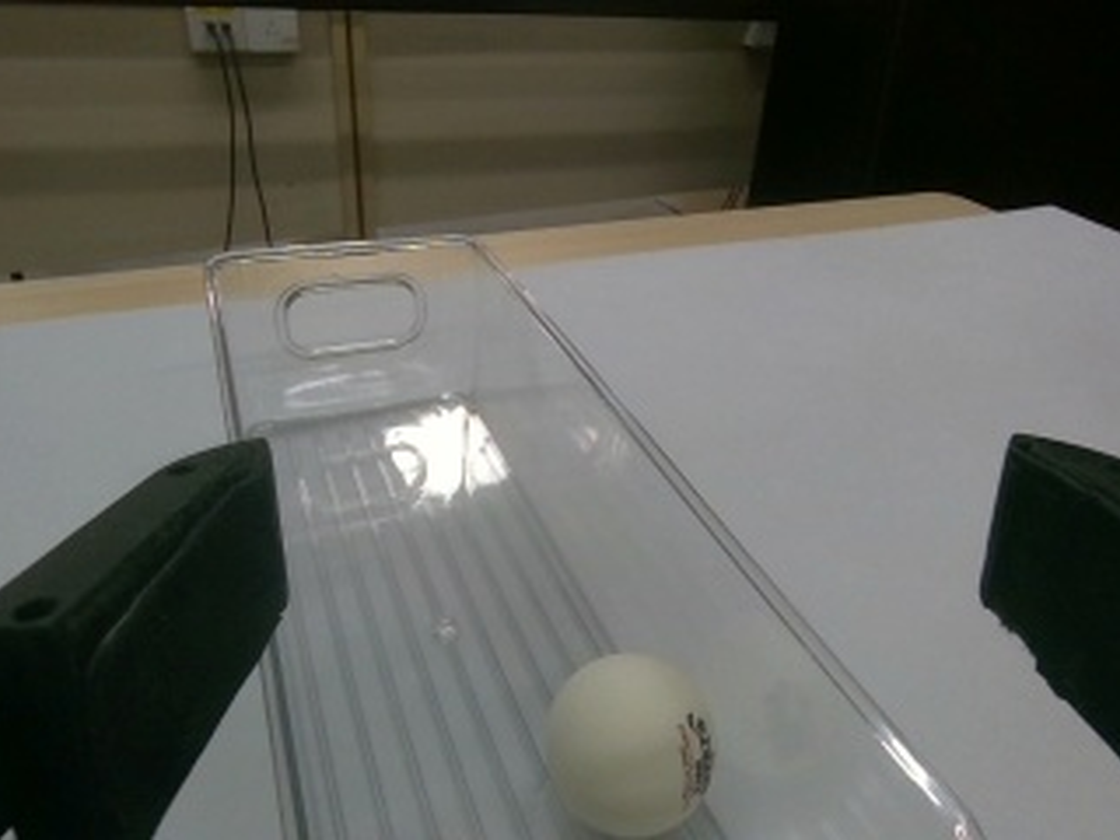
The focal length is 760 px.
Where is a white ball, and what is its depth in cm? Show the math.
Location: (631, 750)
Edge pixels: (547, 745), (712, 745)
Apparent size = 712 - 547 = 165 px
Real size ≈ 3.8 cm
Depth = focal length × real size / apparent size = 760 × 3.8 / 165 = 17.5 cm
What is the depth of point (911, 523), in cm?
29.3
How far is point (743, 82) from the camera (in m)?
1.753
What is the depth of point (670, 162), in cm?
177.4
